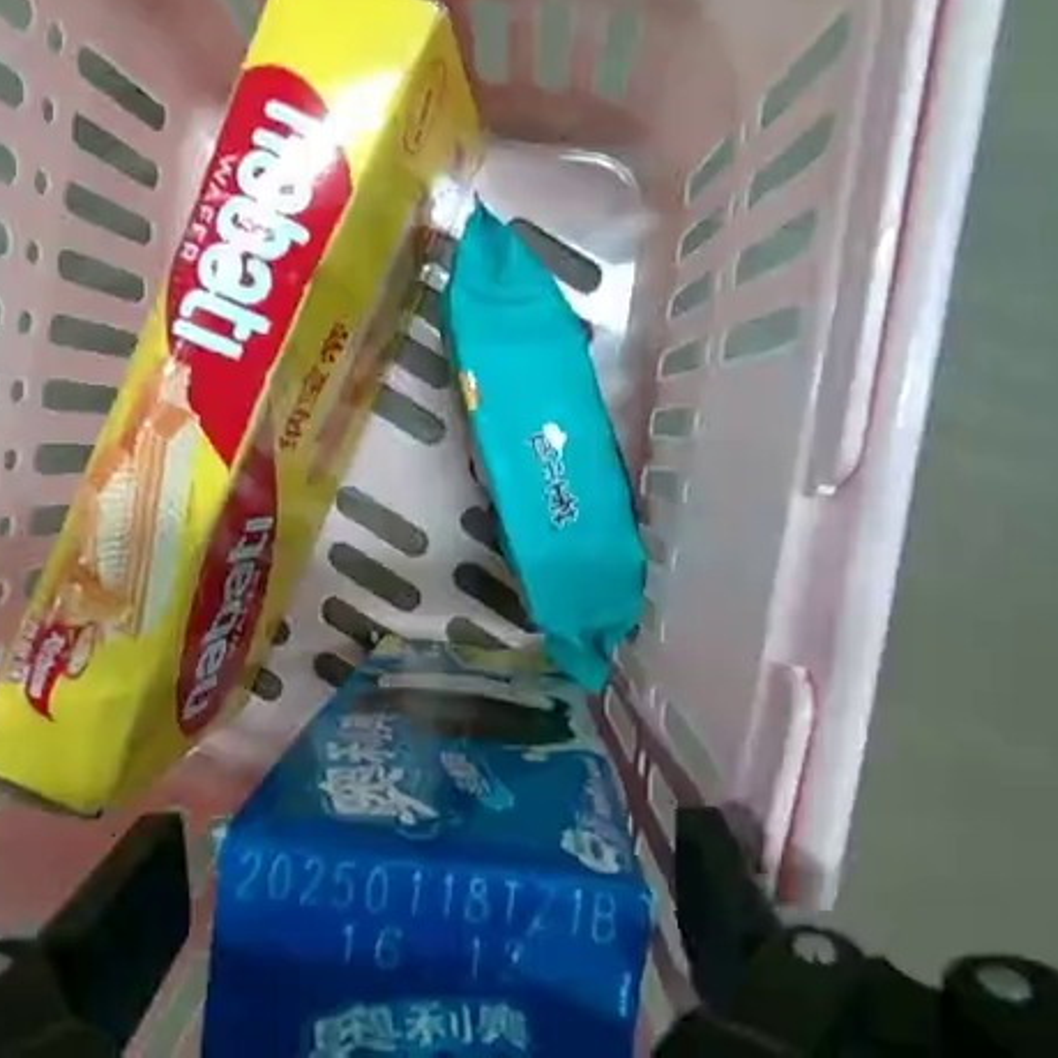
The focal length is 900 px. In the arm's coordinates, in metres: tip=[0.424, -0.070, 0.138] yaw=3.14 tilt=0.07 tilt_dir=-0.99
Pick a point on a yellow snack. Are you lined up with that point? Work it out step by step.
Yellow snack: at (224, 446)
Going straight down, the gripper lands at: (438, 821)
Offset right in the picture ≈ -0.050 m
Offset up in the picture ≈ 0.066 m
Picture right, in the arm's axes = (cos(yaw), sin(yaw)) = (cos(3.14), sin(3.14)) = (-1.000, 0.002)
Picture up, in the arm's axes = (-sin(yaw), cos(yaw)) = (-0.002, -1.000)
Move = offset right × picture right + offset up × picture up = -0.050 × (-1.000, 0.002) + 0.066 × (-0.002, -1.000) = (0.050, -0.066) m
New position = tip + move = (0.424, -0.070) + (0.050, -0.066) = (0.474, -0.136) m
Length of the move = √(0.050² + (-0.066)²) = 0.083 m
Lined up (within 0.02 m)? 0.083 ≥ 0.02, so no
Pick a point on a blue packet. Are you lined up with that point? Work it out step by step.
Blue packet: at (434, 890)
Going straight down, the gripper lands at: (438, 821)
Offset right in the picture ≈ 0.003 m
Offset up in the picture ≈ 0.007 m (as if seen from straight overhead; perspective puts the point's pixel below the landing spot)
Picture right, in the arm's axes = (cos(yaw), sin(yaw)) = (cos(3.14), sin(3.14)) = (-1.000, 0.002)
Picture up, in the arm's axes = (-sin(yaw), cos(yaw)) = (-0.002, -1.000)
Move = offset right × picture right + offset up × picture up = 0.003 × (-1.000, 0.002) + 0.007 × (-0.002, -1.000) = (-0.003, -0.007) m
New position = tip + move = (0.424, -0.070) + (-0.003, -0.007) = (0.421, -0.077) m
Length of the move = √((-0.003)² + (-0.007)²) = 0.008 m
Lined up (within 0.02 m)? 0.008 < 0.02, so yes
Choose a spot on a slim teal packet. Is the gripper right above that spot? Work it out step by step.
Slim teal packet: at (554, 471)
Going straight down, the gripper lands at: (438, 821)
Offset right in the picture ≈ 0.024 m
Offset up in the picture ≈ 0.059 m
Picture right, in the arm's axes = (cos(yaw), sin(yaw)) = (cos(3.14), sin(3.14)) = (-1.000, 0.002)
Picture up, in the arm's axes = (-sin(yaw), cos(yaw)) = (-0.002, -1.000)
Move = offset right × picture right + offset up × picture up = 0.024 × (-1.000, 0.002) + 0.059 × (-0.002, -1.000) = (-0.024, -0.059) m
New position = tip + move = (0.424, -0.070) + (-0.024, -0.059) = (0.400, -0.129) m
Length of the move = √((-0.024)² + (-0.059)²) = 0.064 m
Lined up (within 0.02 m)? 0.064 ≥ 0.02, so no
